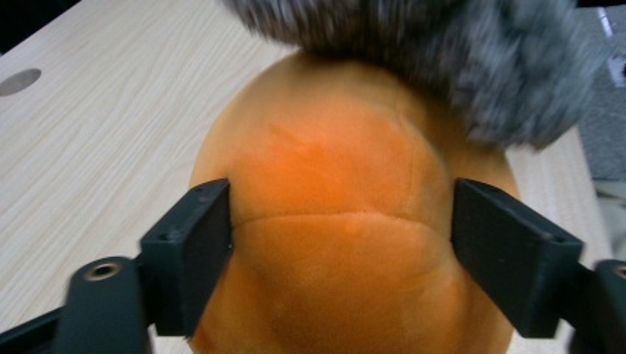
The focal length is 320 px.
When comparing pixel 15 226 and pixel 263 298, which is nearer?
pixel 263 298

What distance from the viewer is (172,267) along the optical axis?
6.3 centimetres

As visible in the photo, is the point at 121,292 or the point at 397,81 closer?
the point at 121,292

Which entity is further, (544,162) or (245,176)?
(544,162)

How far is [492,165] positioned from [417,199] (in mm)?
31

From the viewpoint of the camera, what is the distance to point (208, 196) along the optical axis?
0.081m

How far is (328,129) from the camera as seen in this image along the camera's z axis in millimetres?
82

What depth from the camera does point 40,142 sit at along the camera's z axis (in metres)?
0.275

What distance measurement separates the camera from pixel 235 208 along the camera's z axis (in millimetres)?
89

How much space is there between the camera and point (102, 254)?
0.194m

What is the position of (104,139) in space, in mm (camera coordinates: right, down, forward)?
(-173, -31, 263)

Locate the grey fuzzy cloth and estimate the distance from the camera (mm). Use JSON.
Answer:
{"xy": [473, 59], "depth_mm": 88}

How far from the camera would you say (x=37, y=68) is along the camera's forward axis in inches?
14.27

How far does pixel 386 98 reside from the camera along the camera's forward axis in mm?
85

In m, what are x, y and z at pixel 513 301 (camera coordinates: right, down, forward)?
(0.044, 0.027, 0.070)

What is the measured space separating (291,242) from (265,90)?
4.6 centimetres

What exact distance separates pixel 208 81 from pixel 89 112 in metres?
0.113
